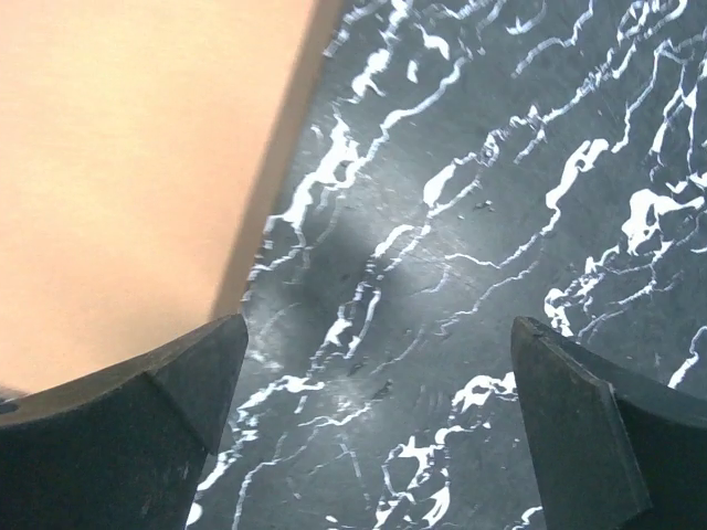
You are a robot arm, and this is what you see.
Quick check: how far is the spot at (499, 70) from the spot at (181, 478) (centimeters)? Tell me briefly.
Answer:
Close to 25.5 cm.
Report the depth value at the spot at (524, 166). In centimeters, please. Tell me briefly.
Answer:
About 27.2 cm.
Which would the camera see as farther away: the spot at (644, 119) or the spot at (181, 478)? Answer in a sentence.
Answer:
The spot at (644, 119) is further.
